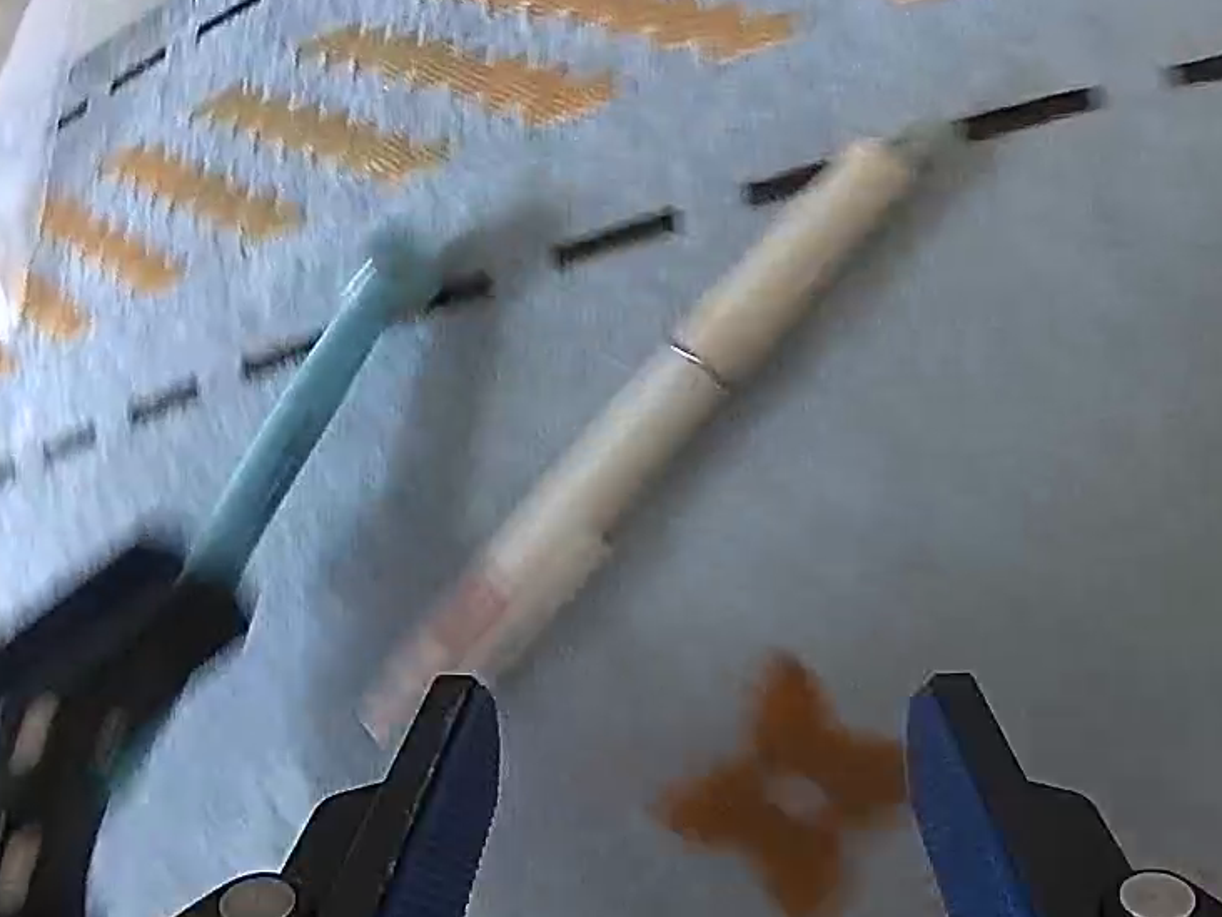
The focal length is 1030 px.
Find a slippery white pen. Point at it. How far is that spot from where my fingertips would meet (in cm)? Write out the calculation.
Where the fingertips would meet: pixel (703, 721), depth ~ 12.9 cm
Slippery white pen: pixel (548, 547), depth ~ 17.6 cm
Ahead = object depth - fingertip depth = 17.6 - 12.9 = 4.7 cm
Right of the fingertips ~ -2.6 cm
Down from the fingertips ~ -1.8 cm
Distance = sqrt(ahead**2 + right**2 + down**2) = sqrt(4.7**2 + (-2.6)**2 + (-1.8)**2) = 5.7 cm
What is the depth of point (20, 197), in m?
0.281
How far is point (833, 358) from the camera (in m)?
0.168
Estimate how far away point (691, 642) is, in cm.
16.2
